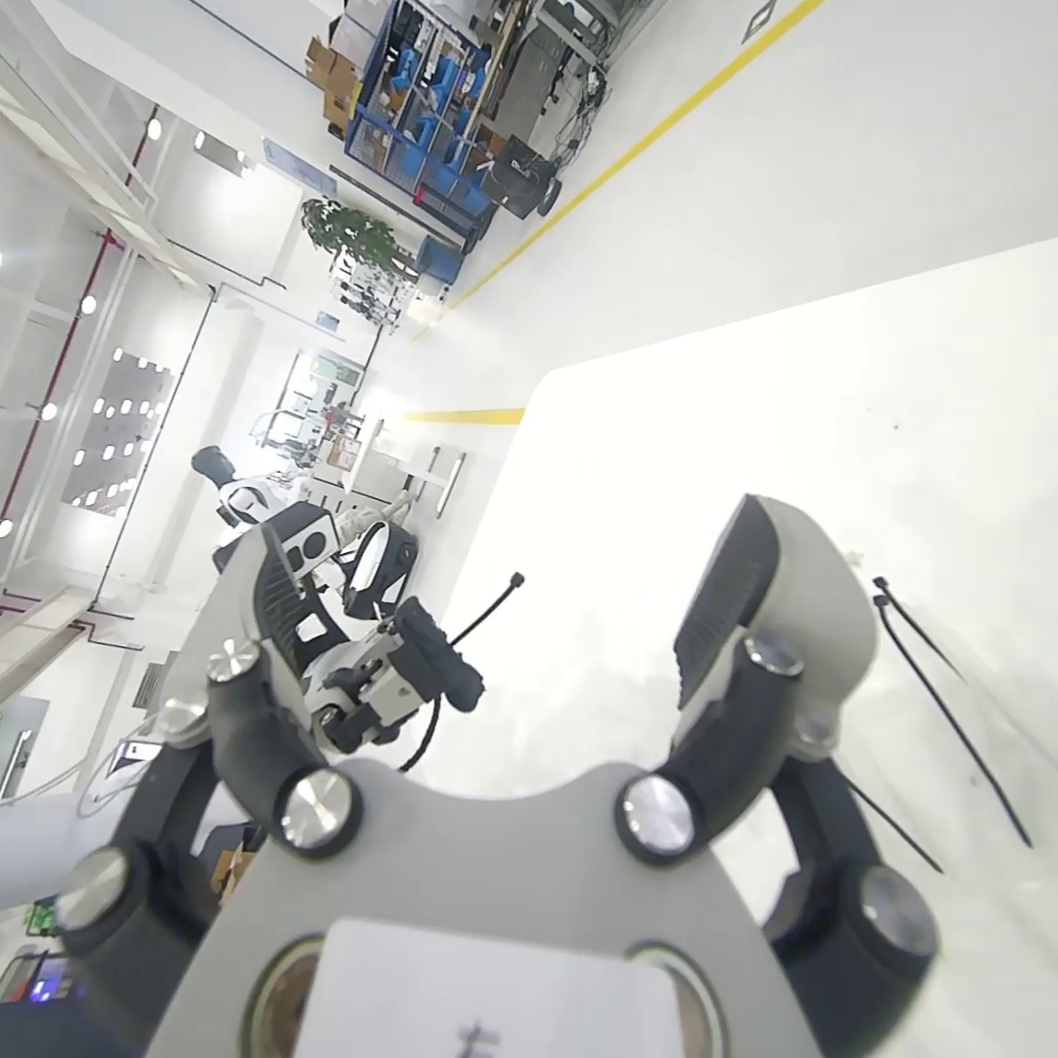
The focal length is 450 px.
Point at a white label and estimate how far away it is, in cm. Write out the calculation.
Location: (394, 990)
Endpoints: (313, 988), (673, 988)
Size in pixels = 673 - 313 = 360 px
Physical size ≈ 3.7 cm
Depth = focal length · physical size / size in pixels = 450 · 3.7 / 360 = 4.6 cm
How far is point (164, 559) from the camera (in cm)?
578.9
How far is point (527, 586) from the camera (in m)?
0.53
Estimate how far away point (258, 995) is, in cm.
4.7
